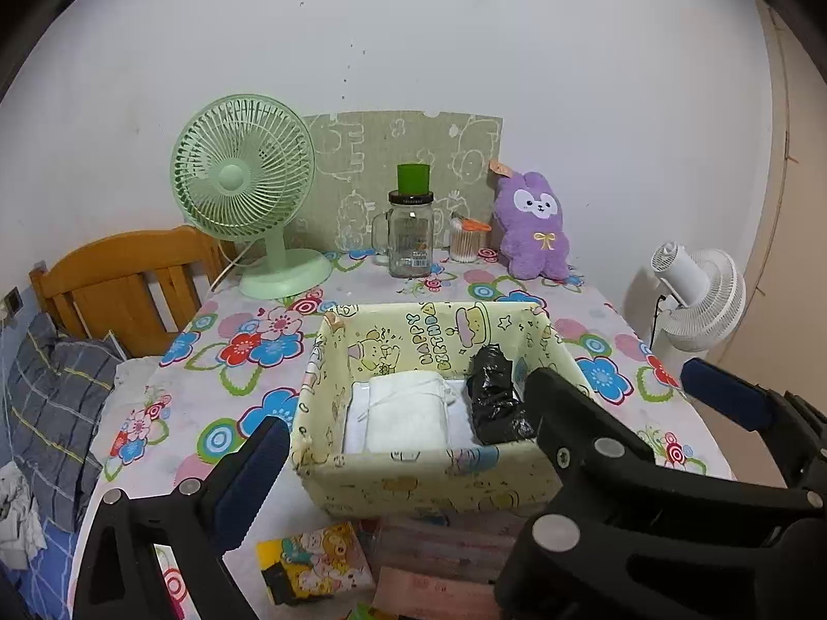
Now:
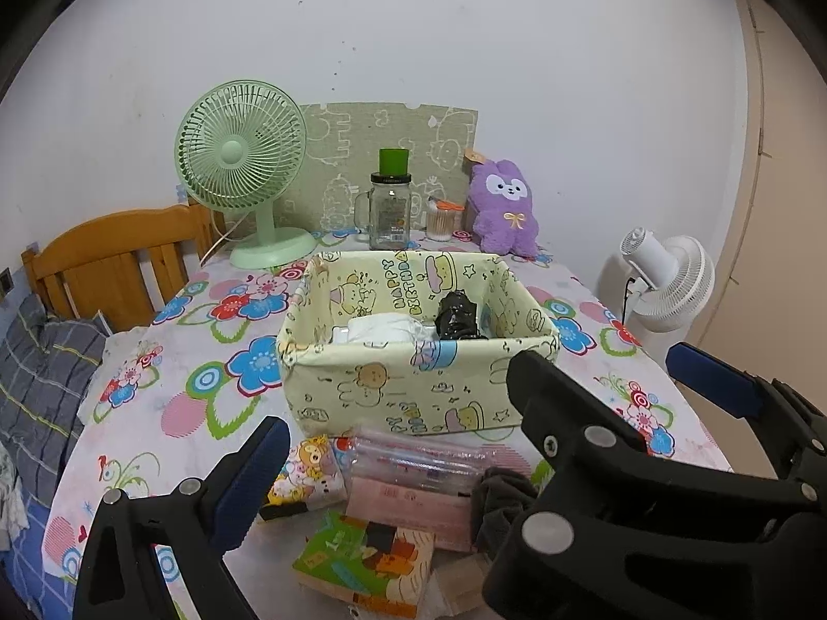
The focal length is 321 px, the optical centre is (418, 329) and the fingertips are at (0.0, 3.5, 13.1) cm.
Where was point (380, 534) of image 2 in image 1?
out of view
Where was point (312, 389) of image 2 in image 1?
[334, 492]
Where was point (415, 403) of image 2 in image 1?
[447, 498]
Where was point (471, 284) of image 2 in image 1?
[507, 337]
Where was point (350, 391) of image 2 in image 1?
[377, 493]
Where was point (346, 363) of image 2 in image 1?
[372, 476]
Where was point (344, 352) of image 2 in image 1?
[368, 467]
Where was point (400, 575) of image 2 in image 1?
out of view
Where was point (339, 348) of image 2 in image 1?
[362, 462]
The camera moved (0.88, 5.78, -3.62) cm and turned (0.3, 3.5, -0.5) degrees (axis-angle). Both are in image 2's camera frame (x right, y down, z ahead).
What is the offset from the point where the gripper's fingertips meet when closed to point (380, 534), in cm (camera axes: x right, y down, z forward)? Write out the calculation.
Match in image 1: out of view, so can't triangulate
Depth ≈ 16.1 cm
Right of the camera ≈ -2.3 cm
Down from the camera ≈ 12.2 cm
Offset = (right, down, depth) - fingertips = (-2.3, 12.2, 16.1) - (0.0, 3.5, 13.1) = (-2.3, 8.7, 3.0) cm
Between the fingers? no
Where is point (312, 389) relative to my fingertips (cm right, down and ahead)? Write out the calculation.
Match in image 1: (334, 492)
Lens distortion: too large to triangulate
Depth ≈ 20.0 cm
Right of the camera ≈ -6.9 cm
Down from the camera ≈ 4.0 cm
Offset = (right, down, depth) - fingertips = (-6.9, 4.0, 20.0) - (0.0, 3.5, 13.1) = (-6.9, 0.5, 6.9) cm
Between the fingers? no
